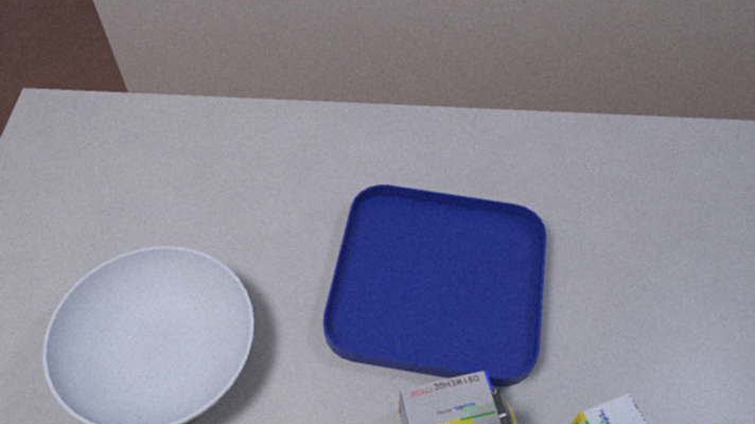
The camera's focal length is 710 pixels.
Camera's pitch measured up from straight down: 36 deg
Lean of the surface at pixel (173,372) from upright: 90 deg
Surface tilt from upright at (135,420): 47 deg
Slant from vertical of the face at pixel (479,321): 90 deg
